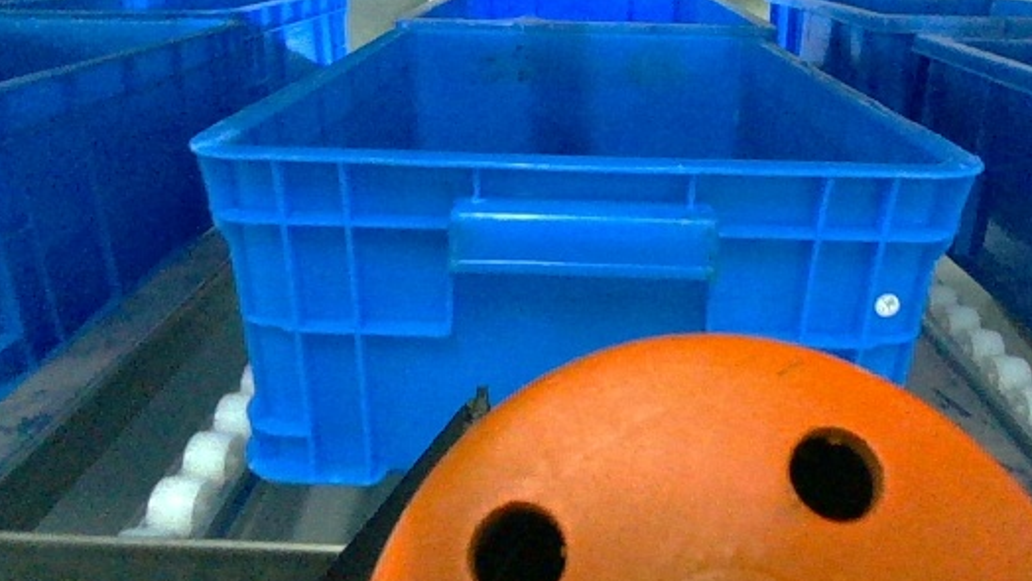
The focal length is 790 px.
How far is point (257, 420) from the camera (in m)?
0.358
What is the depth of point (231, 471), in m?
0.399
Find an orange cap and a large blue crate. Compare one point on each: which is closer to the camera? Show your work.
Orange cap: at (694, 518), depth ≈ 6.9 cm
Large blue crate: at (475, 203), depth ≈ 30.7 cm
Depths: 6.9 < 30.7
Closer to the camera: orange cap
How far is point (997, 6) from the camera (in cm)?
111.1
